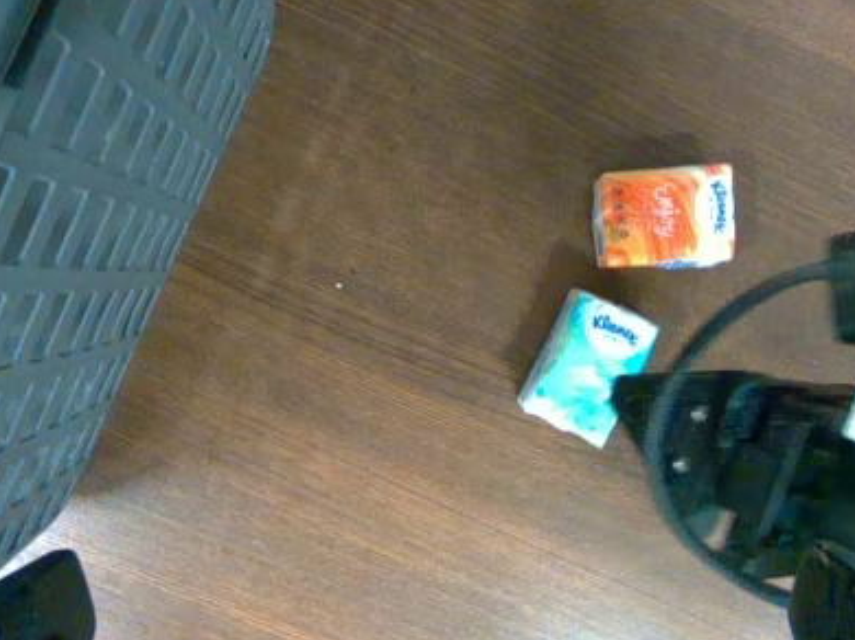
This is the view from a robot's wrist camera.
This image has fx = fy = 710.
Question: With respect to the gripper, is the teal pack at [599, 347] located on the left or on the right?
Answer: right

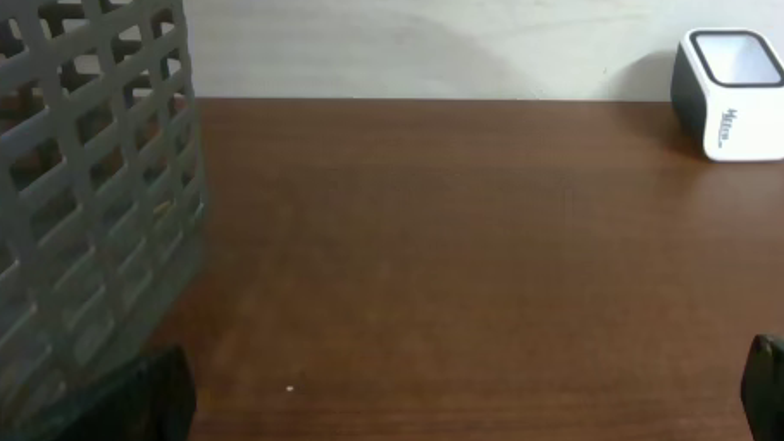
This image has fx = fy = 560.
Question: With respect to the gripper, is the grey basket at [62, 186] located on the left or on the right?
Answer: left

